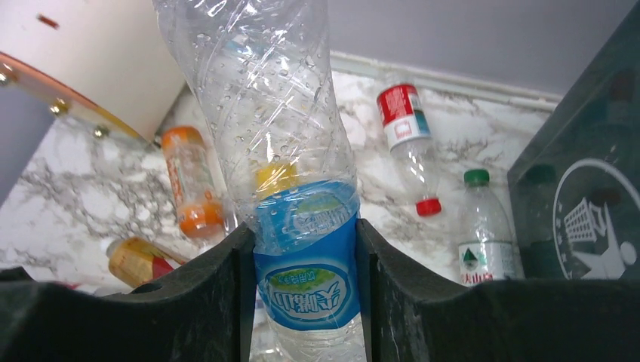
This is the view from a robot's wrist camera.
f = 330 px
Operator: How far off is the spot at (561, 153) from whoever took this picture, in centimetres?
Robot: 30.0 centimetres
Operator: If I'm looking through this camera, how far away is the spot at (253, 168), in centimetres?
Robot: 12.2 centimetres
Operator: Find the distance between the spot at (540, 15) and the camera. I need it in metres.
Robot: 0.393 metres
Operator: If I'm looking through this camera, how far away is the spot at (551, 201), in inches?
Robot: 12.8 inches
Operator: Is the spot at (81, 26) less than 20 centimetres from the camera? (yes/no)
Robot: No
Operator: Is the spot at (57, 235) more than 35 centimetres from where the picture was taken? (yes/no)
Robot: Yes
